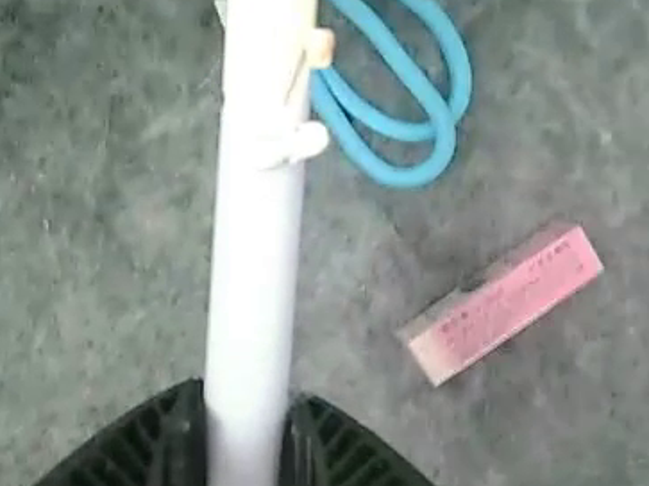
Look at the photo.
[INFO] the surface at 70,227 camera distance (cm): 22.3
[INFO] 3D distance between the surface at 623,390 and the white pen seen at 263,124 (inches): 6.9
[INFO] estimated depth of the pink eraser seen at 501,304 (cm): 22.9
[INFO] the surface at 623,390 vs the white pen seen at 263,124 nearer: white pen seen at 263,124
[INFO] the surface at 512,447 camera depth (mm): 244
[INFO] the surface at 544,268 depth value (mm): 229
